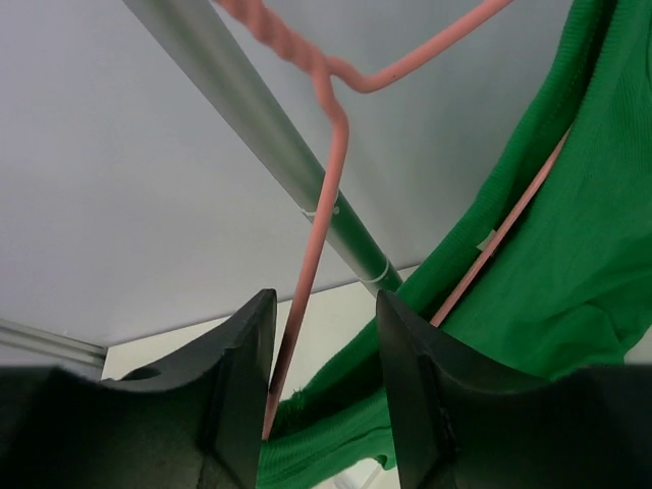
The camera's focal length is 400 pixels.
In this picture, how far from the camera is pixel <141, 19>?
approx. 4.4 inches
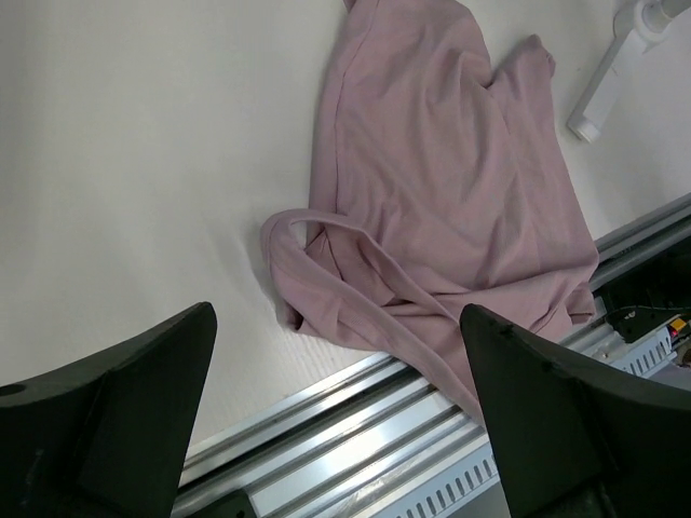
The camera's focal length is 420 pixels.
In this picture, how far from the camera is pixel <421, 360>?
approx. 14.5 inches
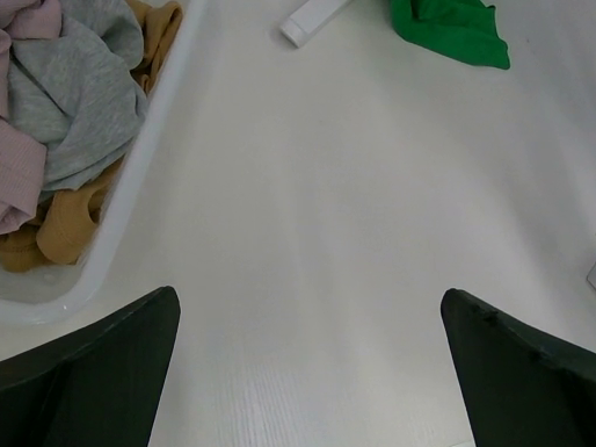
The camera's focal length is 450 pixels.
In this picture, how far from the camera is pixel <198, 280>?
approx. 15.7 inches
